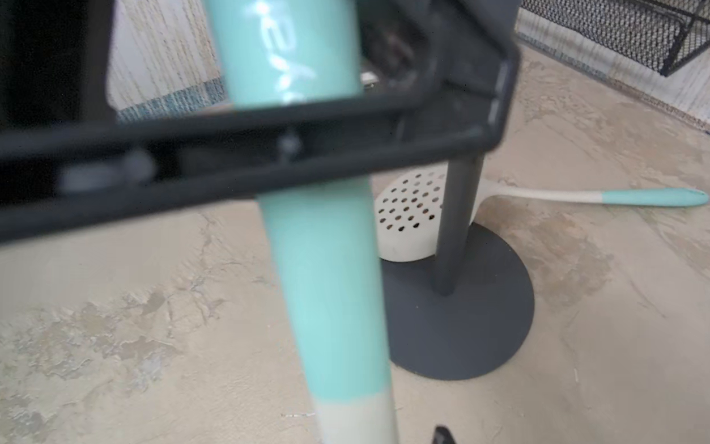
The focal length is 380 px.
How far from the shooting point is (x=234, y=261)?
33.8 centimetres

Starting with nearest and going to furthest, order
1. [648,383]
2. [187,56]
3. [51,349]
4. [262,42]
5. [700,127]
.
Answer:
[262,42] → [648,383] → [51,349] → [700,127] → [187,56]

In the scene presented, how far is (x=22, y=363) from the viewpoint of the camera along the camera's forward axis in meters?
0.29

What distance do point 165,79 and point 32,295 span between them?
0.30 metres

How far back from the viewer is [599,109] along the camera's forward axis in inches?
17.07

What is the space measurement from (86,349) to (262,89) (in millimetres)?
326

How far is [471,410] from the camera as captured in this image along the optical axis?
24.0 cm

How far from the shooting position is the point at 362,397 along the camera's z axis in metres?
0.06

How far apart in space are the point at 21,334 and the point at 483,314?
0.35 metres

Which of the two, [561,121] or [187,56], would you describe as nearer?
[561,121]

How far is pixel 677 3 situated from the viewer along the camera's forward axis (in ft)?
1.29

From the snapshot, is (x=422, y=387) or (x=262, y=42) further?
(x=422, y=387)

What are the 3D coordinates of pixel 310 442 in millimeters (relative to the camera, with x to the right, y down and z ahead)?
(-27, 130, 240)

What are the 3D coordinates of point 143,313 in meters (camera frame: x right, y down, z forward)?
(-0.163, 0.068, 0.313)

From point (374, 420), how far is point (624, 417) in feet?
0.82

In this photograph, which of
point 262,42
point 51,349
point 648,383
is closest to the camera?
point 262,42

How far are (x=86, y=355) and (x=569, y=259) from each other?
381mm

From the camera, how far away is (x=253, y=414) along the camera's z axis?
25.5 centimetres

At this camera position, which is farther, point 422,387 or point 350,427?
point 422,387

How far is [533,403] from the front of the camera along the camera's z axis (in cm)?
23.9

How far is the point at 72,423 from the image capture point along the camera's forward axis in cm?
26.4

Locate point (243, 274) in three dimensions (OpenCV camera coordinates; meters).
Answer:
(-0.091, 0.041, 0.329)

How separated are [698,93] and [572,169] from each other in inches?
8.08
